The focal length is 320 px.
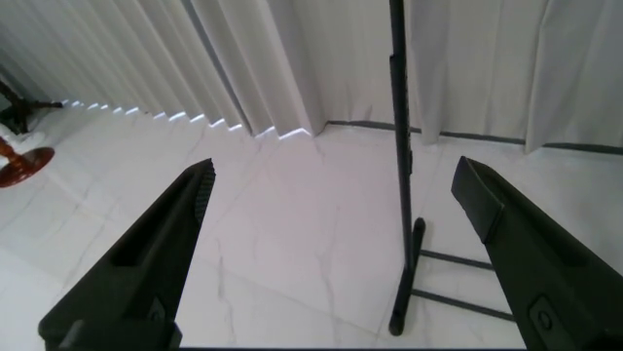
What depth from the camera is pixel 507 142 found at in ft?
4.271

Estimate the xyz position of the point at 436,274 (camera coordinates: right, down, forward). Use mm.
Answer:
(406, 312, 1004)

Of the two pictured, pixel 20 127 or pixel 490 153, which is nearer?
pixel 490 153

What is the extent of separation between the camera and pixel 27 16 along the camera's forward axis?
2.061 metres

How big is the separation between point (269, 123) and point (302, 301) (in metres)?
1.016

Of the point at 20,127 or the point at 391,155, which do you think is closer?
the point at 391,155

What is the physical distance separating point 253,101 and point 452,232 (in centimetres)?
112.0

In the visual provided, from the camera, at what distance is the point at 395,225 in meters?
1.165

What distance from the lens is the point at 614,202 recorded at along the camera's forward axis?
102.3 cm

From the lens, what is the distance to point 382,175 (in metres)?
1.356

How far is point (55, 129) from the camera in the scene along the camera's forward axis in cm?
256.9

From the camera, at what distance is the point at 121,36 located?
179.4cm

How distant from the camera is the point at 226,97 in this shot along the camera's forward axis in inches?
68.33

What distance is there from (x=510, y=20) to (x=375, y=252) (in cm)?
90.4

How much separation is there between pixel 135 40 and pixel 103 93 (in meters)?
0.917

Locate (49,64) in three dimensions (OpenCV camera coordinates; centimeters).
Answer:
(-206.4, -88.6, 246.9)

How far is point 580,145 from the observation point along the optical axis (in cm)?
117.9

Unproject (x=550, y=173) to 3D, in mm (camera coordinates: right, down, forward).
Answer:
(896, -13, 1162)

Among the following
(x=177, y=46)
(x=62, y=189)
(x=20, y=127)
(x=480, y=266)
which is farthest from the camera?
(x=20, y=127)

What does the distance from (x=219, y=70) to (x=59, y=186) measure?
1318 mm

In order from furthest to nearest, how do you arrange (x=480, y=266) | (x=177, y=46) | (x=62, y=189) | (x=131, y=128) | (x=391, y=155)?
(x=131, y=128)
(x=62, y=189)
(x=177, y=46)
(x=391, y=155)
(x=480, y=266)

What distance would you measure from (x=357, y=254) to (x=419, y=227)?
236 mm

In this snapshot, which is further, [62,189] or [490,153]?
[62,189]
